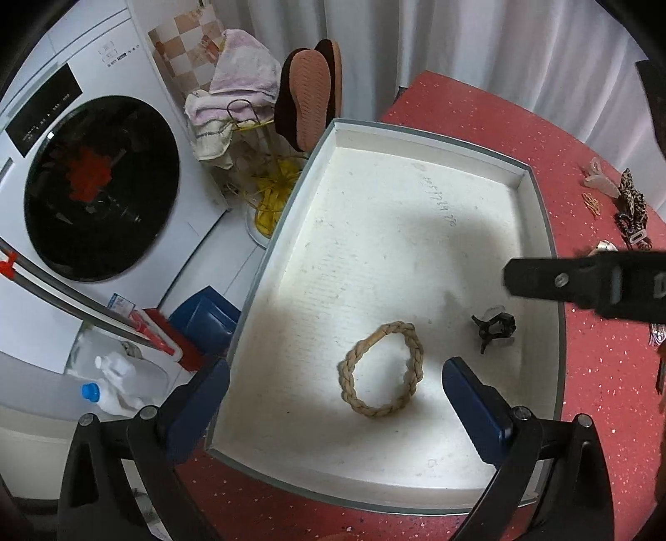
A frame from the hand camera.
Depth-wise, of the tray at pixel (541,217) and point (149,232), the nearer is the tray at pixel (541,217).
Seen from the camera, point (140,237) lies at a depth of 0.590m.
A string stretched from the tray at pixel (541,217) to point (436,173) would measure 0.111m.
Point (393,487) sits 0.124m from the camera.
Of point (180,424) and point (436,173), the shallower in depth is point (180,424).
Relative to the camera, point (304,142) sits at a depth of 0.486m.
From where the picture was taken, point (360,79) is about 0.533m away.
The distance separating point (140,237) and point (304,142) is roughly 0.543m.
